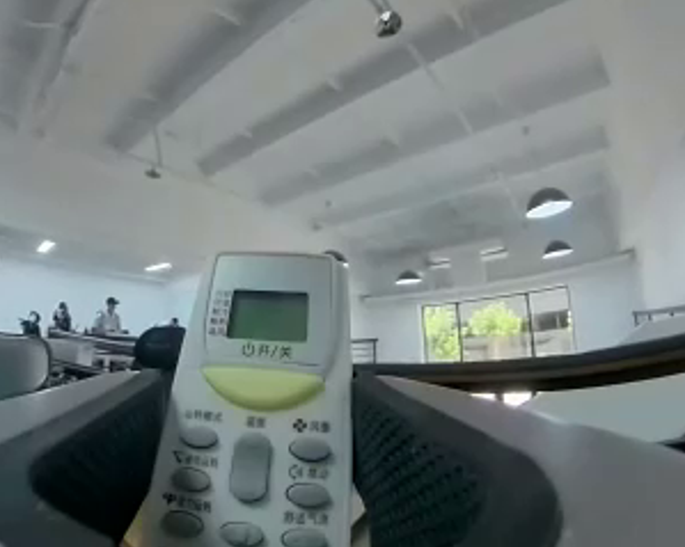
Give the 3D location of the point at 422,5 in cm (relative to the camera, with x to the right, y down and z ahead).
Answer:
(85.2, -233.4, 259.9)

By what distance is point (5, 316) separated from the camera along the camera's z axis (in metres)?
4.464

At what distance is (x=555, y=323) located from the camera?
6504 mm

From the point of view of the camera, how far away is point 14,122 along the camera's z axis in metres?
2.747

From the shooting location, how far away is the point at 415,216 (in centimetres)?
658.4

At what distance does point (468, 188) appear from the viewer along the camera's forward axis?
565.5cm

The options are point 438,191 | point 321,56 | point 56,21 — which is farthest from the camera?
point 438,191

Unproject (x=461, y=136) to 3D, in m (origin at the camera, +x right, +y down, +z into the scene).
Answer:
(1.653, -1.762, 4.443)

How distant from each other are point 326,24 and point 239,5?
847 millimetres

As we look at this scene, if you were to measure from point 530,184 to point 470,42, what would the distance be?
333.6 centimetres

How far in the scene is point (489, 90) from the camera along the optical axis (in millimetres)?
3782

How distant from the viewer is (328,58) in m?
3.169

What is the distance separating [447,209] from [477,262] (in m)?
1.198

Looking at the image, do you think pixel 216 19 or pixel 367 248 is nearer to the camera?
pixel 216 19

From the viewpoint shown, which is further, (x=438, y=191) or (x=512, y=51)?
(x=438, y=191)

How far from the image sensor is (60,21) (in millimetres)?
1709

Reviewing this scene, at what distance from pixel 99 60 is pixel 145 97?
2.378 feet

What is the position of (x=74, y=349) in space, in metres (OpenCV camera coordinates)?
(-1.896, 0.645, 2.069)

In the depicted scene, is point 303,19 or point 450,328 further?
point 450,328

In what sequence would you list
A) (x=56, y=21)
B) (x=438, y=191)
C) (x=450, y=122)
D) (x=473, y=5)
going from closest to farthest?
(x=56, y=21) < (x=473, y=5) < (x=450, y=122) < (x=438, y=191)

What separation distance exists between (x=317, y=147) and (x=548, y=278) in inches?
190.45

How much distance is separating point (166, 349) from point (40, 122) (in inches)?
148.46

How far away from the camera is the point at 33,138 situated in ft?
10.348
